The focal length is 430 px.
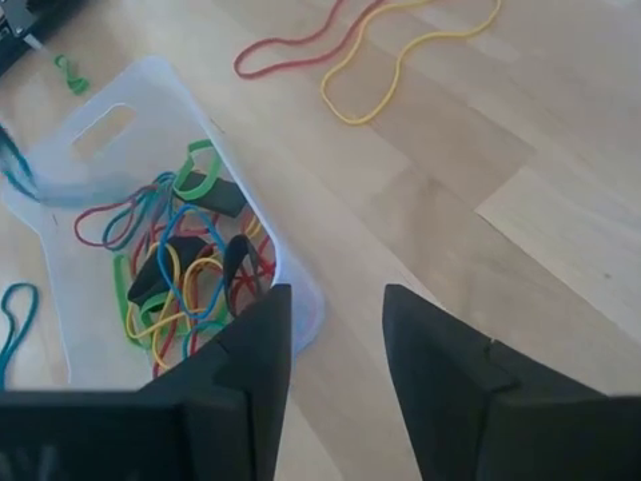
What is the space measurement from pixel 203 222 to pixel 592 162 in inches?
8.76

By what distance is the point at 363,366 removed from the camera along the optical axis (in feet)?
0.74

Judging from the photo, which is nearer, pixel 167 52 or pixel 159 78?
pixel 159 78

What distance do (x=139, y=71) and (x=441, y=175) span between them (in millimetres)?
197

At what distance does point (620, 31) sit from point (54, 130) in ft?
1.55

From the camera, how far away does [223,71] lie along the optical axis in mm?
364

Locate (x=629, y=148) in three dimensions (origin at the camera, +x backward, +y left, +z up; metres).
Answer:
(-0.226, -0.155, 0.046)

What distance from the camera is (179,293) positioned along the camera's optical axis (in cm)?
26.0

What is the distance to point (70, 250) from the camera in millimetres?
342

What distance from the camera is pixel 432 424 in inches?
3.14

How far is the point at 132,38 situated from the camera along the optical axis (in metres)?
0.44

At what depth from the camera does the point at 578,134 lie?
0.24m

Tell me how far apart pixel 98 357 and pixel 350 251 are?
0.19 m

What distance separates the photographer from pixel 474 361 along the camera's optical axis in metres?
0.07

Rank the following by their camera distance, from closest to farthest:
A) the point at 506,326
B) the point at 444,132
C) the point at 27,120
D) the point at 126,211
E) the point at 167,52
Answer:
the point at 506,326
the point at 444,132
the point at 126,211
the point at 167,52
the point at 27,120

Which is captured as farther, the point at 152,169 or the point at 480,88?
the point at 152,169

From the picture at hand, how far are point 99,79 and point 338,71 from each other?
0.880 feet

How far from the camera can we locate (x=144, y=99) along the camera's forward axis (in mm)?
279

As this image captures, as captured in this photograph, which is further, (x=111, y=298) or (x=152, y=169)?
(x=152, y=169)

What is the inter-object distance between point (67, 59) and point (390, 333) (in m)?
0.53

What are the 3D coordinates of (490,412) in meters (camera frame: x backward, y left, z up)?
(-0.060, -0.023, -0.023)

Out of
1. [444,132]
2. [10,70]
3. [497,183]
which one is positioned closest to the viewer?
[497,183]

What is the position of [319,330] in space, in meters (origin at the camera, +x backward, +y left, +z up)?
(-0.243, 0.001, -0.050)
